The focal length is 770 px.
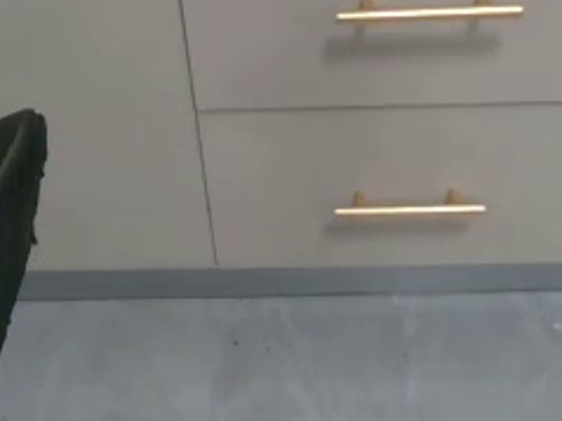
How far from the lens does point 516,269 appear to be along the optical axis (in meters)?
0.927

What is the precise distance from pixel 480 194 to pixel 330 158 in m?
0.159

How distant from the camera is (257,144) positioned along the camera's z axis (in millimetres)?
739

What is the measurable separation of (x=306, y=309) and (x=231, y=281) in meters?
0.098

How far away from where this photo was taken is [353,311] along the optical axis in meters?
0.942

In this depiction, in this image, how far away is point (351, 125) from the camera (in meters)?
0.720

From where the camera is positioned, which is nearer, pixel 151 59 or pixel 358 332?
pixel 151 59

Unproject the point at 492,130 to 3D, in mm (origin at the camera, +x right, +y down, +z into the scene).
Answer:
(198, -76, 720)

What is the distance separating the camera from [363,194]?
2.557 ft

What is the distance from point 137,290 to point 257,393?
20.9cm

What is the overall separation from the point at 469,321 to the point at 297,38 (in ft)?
1.434

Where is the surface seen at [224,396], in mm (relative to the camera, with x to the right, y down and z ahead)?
(-63, 204, 868)

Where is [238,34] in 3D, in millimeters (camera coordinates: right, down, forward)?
(-37, -153, 656)

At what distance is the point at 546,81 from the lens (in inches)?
26.77

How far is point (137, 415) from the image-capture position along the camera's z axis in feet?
2.809

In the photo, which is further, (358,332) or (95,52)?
(358,332)

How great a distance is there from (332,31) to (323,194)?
188 millimetres

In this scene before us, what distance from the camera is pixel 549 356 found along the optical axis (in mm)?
884

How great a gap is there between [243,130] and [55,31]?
192mm

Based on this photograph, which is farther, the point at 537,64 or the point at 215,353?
the point at 215,353

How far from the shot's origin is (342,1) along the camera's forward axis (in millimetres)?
633
